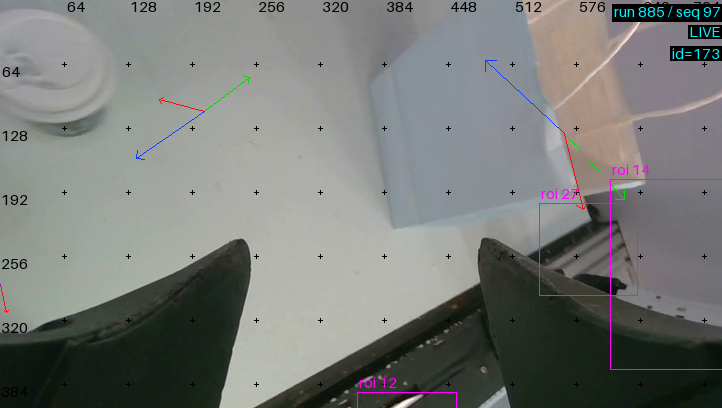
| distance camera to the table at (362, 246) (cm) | 52 |
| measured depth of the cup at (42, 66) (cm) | 30 |
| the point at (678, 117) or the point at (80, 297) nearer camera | point at (80, 297) |
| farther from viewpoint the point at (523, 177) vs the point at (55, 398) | point at (523, 177) |
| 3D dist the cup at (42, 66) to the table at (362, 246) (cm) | 36 |
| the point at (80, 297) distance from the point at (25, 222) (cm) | 8 |
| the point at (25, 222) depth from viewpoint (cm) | 36 |
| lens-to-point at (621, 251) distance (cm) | 77 |
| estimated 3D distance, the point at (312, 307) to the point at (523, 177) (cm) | 28 |
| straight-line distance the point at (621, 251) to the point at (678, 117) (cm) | 27 |
